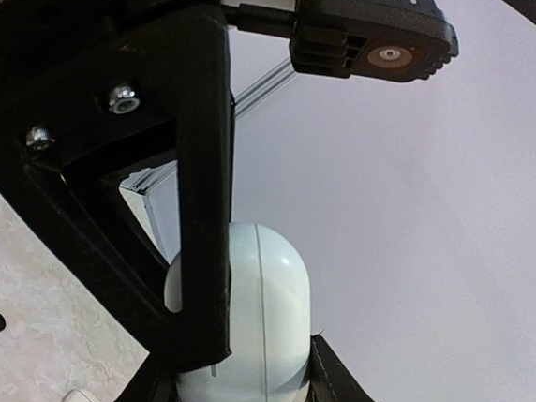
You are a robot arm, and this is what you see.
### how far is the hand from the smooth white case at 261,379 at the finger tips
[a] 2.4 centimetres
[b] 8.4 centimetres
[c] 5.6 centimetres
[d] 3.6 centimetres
[a]

